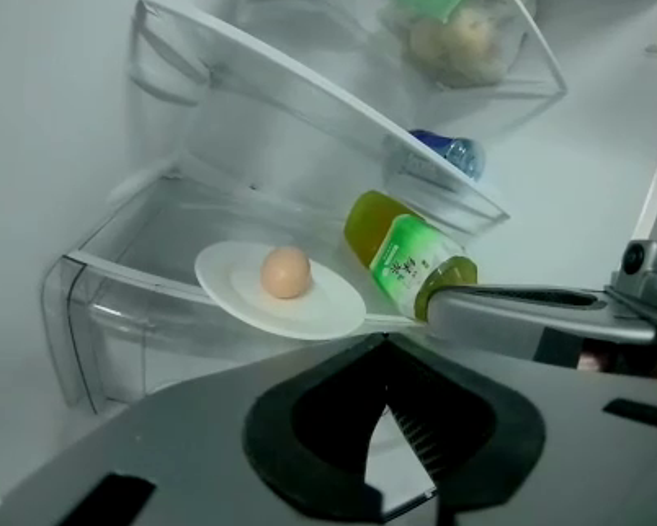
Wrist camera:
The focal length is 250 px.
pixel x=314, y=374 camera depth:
8 cm.
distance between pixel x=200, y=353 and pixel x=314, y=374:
15 cm.
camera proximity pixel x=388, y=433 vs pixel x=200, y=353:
Pixel x=200, y=353.
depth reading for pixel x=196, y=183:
38 cm.
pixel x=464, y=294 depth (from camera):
11 cm.
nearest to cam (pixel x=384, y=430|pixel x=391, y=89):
Pixel x=384, y=430.
